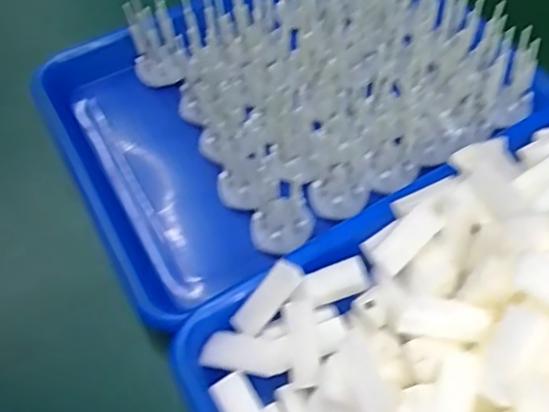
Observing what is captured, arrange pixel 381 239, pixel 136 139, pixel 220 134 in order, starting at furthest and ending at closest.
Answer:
1. pixel 136 139
2. pixel 220 134
3. pixel 381 239

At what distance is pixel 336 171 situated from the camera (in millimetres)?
422

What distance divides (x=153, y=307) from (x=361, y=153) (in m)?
0.168

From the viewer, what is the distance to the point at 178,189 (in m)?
0.457

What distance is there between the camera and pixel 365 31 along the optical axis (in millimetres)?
485

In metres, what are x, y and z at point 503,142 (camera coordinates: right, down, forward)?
(0.149, -0.041, 0.396)

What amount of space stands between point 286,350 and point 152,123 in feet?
0.715

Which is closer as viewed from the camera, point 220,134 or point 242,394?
point 242,394

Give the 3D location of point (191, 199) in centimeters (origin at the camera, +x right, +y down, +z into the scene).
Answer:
(-5.7, -0.6, 44.8)

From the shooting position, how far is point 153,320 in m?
0.377

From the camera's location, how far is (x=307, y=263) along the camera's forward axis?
0.381 meters

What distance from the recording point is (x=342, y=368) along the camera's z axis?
1.105 feet

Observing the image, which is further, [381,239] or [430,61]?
[430,61]

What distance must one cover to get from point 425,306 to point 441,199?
77 mm

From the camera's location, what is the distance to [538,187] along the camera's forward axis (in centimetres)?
35.4

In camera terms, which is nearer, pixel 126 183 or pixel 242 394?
pixel 242 394

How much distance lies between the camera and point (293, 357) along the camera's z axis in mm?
364

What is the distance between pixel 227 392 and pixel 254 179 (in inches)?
5.46

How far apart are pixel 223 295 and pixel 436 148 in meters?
0.178

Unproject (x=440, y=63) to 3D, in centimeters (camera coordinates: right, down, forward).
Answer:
(12.7, -10.8, 46.3)

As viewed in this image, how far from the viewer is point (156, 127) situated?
0.490 metres

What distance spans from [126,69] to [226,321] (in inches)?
9.40

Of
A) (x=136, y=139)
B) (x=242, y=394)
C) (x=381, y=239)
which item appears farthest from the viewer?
(x=136, y=139)
